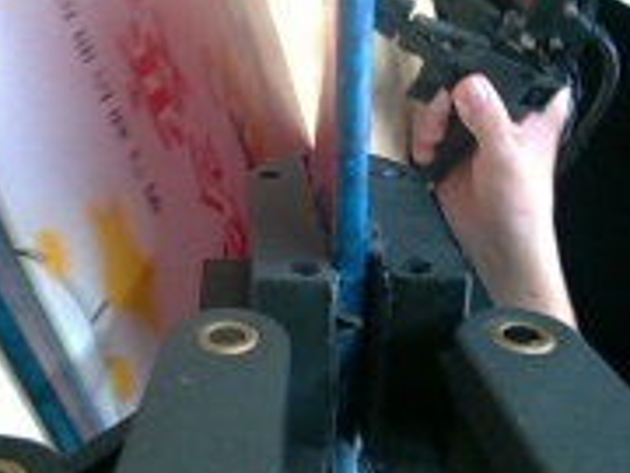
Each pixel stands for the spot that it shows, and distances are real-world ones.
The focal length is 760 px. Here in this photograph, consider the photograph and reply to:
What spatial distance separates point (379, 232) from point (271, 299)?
0.058 ft

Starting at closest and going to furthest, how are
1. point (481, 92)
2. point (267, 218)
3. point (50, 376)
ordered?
point (267, 218)
point (50, 376)
point (481, 92)

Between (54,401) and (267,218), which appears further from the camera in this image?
(54,401)

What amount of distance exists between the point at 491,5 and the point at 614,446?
43.5cm

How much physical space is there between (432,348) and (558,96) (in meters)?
0.372

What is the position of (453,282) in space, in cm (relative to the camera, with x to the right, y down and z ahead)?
(1.5, 0.5, 8.3)

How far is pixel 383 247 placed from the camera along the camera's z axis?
0.089 metres

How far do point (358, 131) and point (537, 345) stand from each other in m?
0.030

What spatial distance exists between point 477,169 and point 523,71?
0.061 meters

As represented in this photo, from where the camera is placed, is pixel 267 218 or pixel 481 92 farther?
pixel 481 92

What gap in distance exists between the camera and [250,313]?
0.079m

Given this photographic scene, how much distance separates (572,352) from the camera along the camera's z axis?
75mm

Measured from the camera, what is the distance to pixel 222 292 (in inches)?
3.60

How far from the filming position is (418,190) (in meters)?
0.108

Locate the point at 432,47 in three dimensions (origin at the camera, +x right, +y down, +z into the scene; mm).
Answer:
(61, -101, 405)

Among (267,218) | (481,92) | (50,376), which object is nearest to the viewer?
(267,218)

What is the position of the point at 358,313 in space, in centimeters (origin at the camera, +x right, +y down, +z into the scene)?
(0.5, 0.9, 9.1)

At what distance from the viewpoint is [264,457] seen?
0.059m

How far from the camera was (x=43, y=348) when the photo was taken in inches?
4.79

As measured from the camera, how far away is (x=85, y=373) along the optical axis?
0.130 m

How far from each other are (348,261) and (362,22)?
1.07 inches

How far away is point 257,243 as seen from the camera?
0.091m
